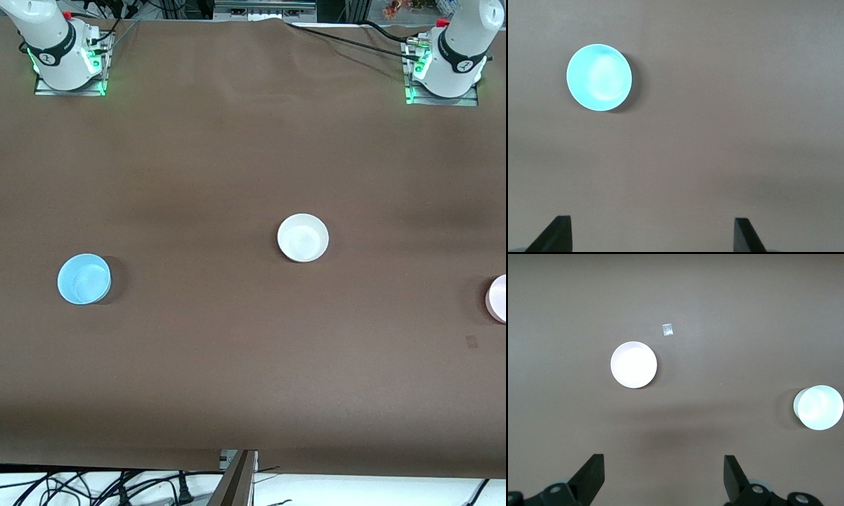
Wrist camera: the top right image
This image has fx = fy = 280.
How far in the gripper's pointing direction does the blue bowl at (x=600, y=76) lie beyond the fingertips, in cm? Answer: Close to 38.9 centimeters.
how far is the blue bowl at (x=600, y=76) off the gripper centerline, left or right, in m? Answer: Just about 0.127 meters to the left.
